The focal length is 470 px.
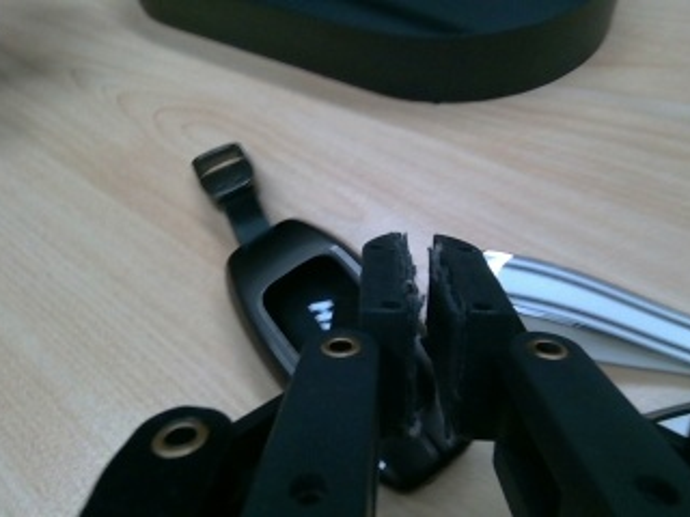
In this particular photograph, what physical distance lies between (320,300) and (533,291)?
58 millimetres

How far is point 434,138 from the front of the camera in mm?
184

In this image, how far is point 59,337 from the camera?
0.160 m

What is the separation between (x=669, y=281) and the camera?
13.2cm

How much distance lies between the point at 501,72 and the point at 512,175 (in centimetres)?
4.7

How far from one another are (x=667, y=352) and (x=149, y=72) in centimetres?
25.5

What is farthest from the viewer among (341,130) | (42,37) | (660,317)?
(42,37)

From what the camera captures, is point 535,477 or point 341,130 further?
point 341,130

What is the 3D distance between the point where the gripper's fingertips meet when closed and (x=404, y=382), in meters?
0.037

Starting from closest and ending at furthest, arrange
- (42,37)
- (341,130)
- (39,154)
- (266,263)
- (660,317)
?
(660,317), (266,263), (341,130), (39,154), (42,37)

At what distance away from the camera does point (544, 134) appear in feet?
0.575

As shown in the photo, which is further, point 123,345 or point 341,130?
point 341,130

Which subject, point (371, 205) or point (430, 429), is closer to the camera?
point (430, 429)

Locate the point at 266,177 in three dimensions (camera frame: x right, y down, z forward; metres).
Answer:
(-0.030, -0.032, 0.187)

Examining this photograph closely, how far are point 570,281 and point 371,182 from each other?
84 mm

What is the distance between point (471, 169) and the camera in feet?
0.562

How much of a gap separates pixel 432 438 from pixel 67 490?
0.338ft

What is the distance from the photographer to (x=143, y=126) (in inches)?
8.69

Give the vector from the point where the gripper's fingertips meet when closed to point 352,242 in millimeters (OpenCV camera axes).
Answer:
(-14, -12, 50)

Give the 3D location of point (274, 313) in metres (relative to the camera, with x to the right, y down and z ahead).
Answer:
(-0.019, 0.015, 0.131)

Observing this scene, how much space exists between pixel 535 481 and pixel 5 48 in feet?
1.155

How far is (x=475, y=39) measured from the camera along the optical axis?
17.0 cm

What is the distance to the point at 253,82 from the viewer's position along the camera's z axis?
0.743 feet

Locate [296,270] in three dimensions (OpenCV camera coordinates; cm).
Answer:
(-1.4, 0.3, 13.7)

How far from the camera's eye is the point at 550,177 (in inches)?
6.40

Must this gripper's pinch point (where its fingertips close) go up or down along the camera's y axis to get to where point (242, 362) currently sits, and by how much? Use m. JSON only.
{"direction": "down", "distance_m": 0.025}

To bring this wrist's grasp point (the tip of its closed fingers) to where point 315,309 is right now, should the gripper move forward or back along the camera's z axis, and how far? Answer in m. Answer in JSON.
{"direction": "forward", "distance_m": 0.023}
